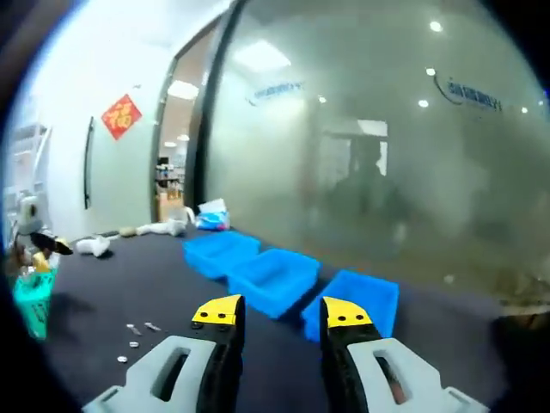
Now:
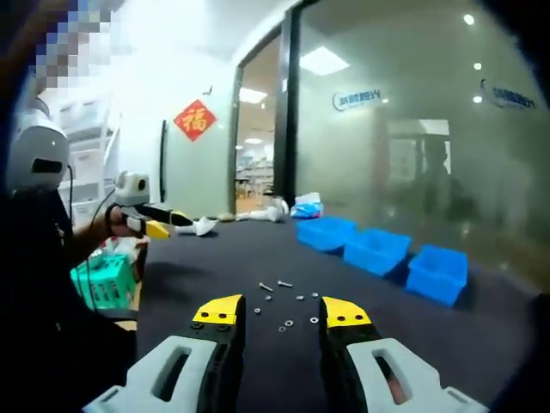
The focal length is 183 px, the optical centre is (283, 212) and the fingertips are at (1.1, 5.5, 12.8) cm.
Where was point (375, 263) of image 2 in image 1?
[267, 301]
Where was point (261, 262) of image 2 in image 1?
[144, 294]
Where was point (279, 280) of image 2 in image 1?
[148, 321]
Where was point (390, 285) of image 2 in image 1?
[287, 330]
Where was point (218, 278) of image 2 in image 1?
[99, 312]
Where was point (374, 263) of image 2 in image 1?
[265, 301]
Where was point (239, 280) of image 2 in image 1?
[118, 316]
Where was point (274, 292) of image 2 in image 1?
[142, 337]
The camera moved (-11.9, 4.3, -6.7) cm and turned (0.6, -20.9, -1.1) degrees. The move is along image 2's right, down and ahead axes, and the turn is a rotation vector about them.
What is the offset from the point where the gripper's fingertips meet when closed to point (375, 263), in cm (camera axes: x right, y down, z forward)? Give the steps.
In image 1: (267, 301)
Lens distortion: significant, but it mostly cancels in the depth
Corrected for the turn = (267, 301) rotated by (-0.6, 20.9, 1.1) degrees = (333, 307)
Parallax in y = 307 - 263 = 44 px
Pixels from centre = 307 - 212 = 95 px
Depth = (focal length * move down - pixels from centre * move ahead) / parallax = (183 * 4.3 - 95 * (-6.7)) / 44 = (786.9 - (-636.5)) / 44 = 1423.4 / 44 = 32.4 cm
Right of the camera ≈ 18.7 cm
Down from the camera ≈ 10.3 cm
From the fingertips = (right, down, depth) - fingertips = (18.7, 10.3, 32.4) - (1.1, 5.5, 12.8) = (17.6, 4.8, 19.6) cm
Between the fingers? no
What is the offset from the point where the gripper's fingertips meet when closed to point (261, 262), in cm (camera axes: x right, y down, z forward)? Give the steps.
In image 1: (144, 294)
Lens distortion: too large to triangulate
Estimated depth ≈ 38.1 cm
Right of the camera ≈ -4.7 cm
Down from the camera ≈ 10.9 cm
From the fingertips = (right, down, depth) - fingertips = (-4.7, 10.9, 38.1) - (1.1, 5.5, 12.8) = (-5.8, 5.4, 25.3) cm
Between the fingers? no
